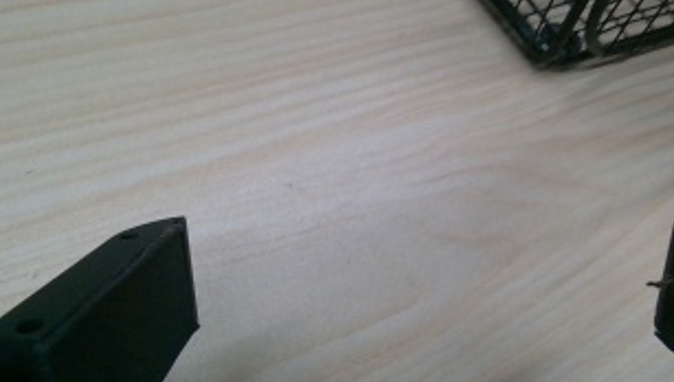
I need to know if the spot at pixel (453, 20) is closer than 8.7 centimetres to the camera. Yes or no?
No.
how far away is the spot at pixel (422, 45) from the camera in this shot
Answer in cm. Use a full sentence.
Looking through the camera, the spot at pixel (422, 45) is about 17.2 centimetres away.
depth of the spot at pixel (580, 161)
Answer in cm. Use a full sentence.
Measured from the camera, the spot at pixel (580, 161) is 14.9 centimetres away.
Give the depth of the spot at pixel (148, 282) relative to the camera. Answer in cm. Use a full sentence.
From the viewpoint of this photo, the spot at pixel (148, 282) is 7.5 centimetres away.
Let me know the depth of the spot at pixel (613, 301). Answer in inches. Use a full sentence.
From the viewpoint of this photo, the spot at pixel (613, 301) is 4.9 inches away.
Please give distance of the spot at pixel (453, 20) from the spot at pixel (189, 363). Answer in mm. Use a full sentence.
The real-world distance between the spot at pixel (453, 20) and the spot at pixel (189, 363) is approximately 146 millimetres.
